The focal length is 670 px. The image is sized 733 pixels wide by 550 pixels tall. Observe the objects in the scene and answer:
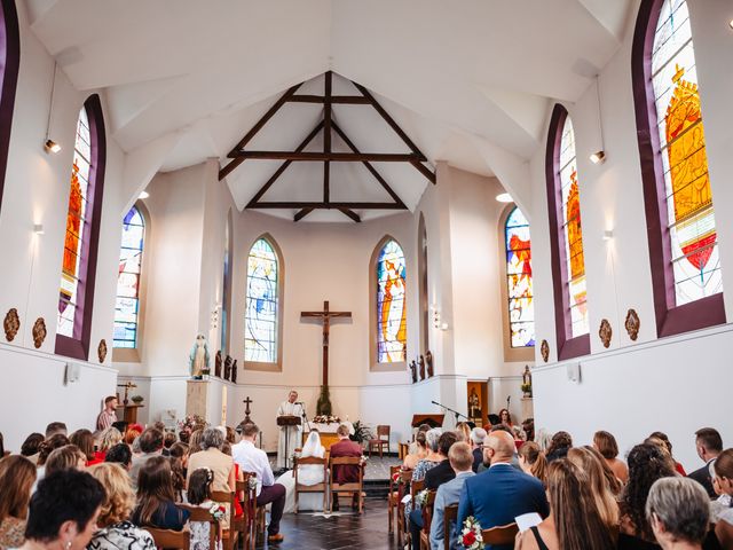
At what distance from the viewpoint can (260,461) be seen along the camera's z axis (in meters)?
7.03

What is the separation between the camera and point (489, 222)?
15969 mm

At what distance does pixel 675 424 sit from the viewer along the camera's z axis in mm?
6797

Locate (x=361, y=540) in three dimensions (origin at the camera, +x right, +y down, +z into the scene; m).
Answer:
(-0.06, 2.87, 7.24)

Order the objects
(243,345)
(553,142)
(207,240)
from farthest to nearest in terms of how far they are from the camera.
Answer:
(243,345)
(207,240)
(553,142)

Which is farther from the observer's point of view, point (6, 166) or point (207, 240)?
point (207, 240)

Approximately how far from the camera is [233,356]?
17.6 meters

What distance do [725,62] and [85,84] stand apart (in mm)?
7675

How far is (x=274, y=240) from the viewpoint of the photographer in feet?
64.3

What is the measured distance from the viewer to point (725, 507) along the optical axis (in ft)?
10.1

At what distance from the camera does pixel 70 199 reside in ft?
30.9

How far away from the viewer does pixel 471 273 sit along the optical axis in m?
15.4

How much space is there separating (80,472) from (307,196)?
677 inches

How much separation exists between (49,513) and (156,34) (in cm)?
812

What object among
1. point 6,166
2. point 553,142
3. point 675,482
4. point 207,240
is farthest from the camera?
point 207,240

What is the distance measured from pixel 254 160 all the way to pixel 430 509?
511 inches

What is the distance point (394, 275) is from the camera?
19.3m

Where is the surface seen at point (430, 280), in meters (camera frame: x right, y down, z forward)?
(1.56, 0.13, 16.44)

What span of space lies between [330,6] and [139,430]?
24.1 feet

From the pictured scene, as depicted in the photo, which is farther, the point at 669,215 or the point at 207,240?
the point at 207,240

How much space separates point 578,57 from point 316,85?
7698 mm

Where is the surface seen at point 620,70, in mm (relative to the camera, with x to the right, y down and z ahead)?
(3133, -2525, 8250)

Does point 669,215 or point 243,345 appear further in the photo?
point 243,345
